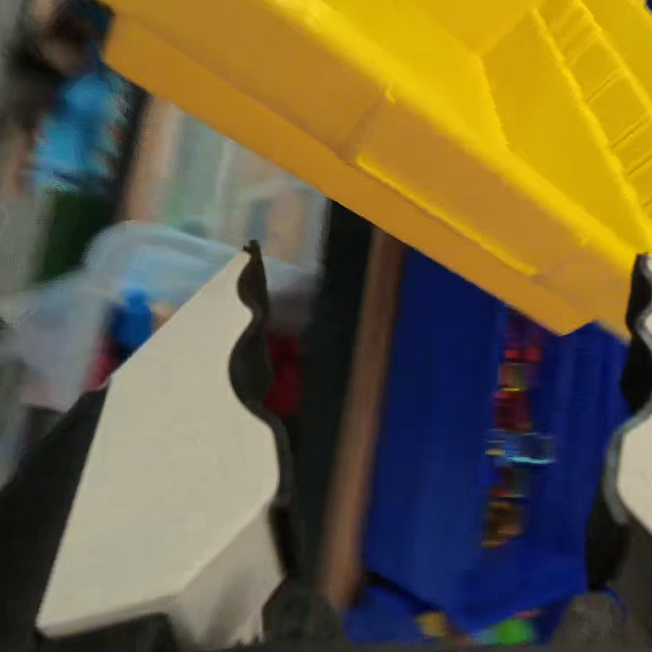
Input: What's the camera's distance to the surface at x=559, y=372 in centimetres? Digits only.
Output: 50.2
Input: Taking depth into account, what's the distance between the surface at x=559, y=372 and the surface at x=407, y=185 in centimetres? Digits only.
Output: 40.4
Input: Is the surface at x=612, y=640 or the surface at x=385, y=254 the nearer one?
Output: surface at x=612, y=640
